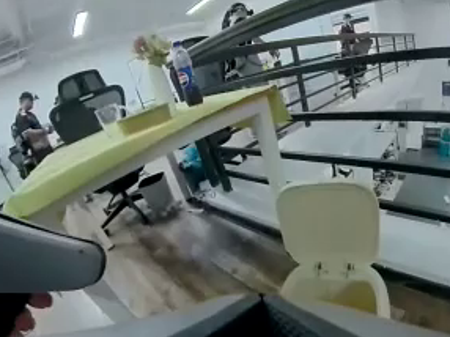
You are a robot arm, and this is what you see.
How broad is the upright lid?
17.8 cm
